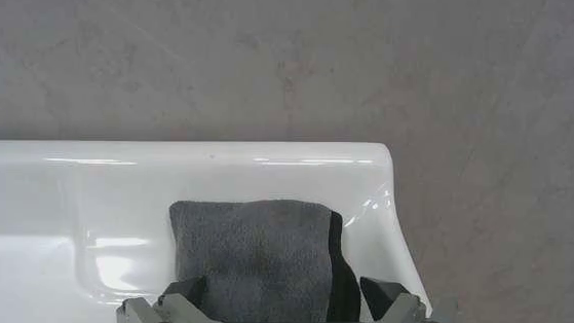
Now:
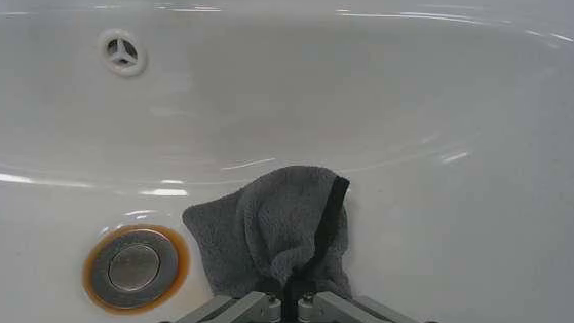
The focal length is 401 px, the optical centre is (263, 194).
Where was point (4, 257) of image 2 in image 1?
out of view
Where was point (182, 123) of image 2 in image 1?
out of view
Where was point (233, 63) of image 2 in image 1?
out of view
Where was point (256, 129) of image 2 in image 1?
out of view
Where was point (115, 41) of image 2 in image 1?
out of view
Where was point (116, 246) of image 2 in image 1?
out of view
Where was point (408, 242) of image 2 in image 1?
out of view
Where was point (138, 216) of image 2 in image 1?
out of view
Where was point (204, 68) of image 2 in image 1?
out of view
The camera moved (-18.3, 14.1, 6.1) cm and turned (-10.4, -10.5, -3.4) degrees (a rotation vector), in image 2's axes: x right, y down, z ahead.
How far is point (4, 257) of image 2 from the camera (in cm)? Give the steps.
Same point in image 1: out of view, so can't triangulate
Depth ≈ 26.2 cm
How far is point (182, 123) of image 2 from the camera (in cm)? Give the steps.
Same point in image 1: out of view, so can't triangulate
Depth ≈ 25.9 cm
